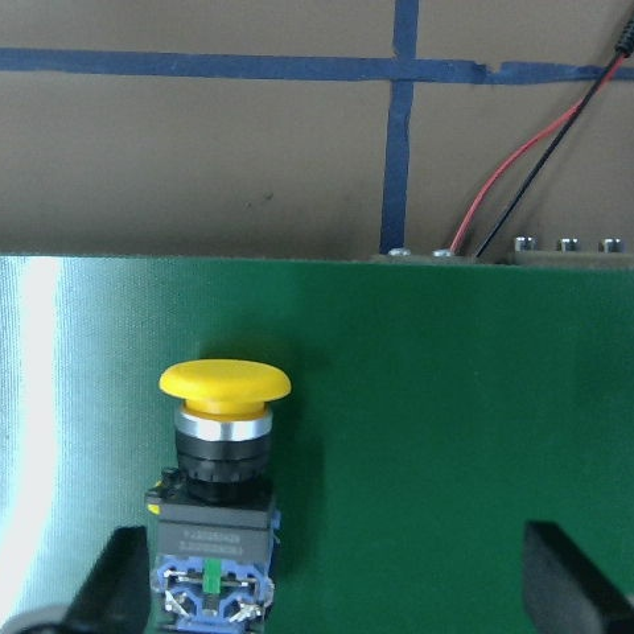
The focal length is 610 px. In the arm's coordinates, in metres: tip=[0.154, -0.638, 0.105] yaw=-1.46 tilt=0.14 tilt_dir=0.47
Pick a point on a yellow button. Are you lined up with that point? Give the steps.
Yellow button: at (214, 386)
Going straight down, the gripper lands at: (329, 490)
Offset right in the picture ≈ -0.033 m
Offset up in the picture ≈ 0.038 m
Picture right, in the arm's axes = (cos(yaw), sin(yaw)) = (cos(-1.46), sin(-1.46)) = (0.111, -0.994)
Picture up, in the arm's axes = (-sin(yaw), cos(yaw)) = (0.994, 0.111)
Move = offset right * picture right + offset up * picture up = -0.033 * (0.111, -0.994) + 0.038 * (0.994, 0.111) = (0.034, 0.037) m
Goal = tip + move = (0.154, -0.638) + (0.034, 0.037) = (0.188, -0.601) m
Length of the move = sqrt(0.034^2 + 0.037^2) = 0.050 m
Lined up (within 0.02 m)? 0.050 >= 0.02, so no
